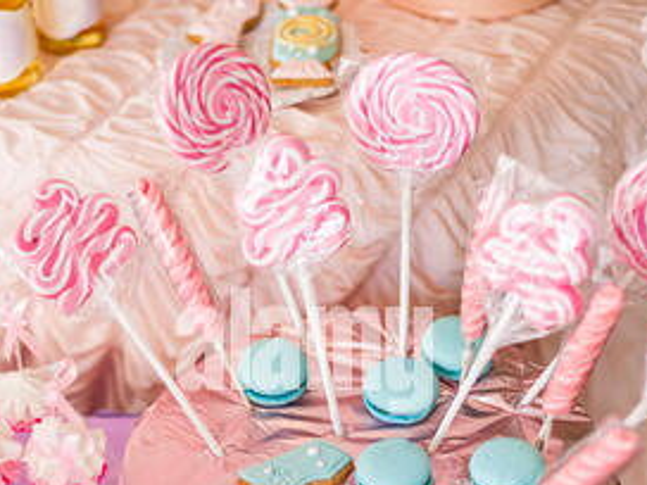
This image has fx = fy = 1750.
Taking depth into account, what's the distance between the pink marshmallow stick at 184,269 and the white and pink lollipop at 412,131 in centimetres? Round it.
15
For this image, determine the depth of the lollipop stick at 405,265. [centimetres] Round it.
106
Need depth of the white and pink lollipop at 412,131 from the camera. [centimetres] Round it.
99
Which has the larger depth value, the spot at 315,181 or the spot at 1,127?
spot at 1,127
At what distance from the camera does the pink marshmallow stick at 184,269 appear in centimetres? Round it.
101
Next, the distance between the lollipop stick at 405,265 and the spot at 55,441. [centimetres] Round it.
24
